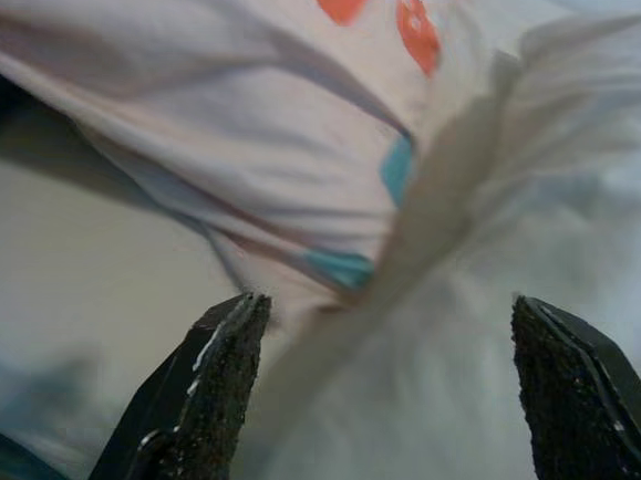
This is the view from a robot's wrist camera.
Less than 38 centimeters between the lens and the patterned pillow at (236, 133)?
Yes.
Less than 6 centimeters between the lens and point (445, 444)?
No.
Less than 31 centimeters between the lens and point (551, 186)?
Yes.
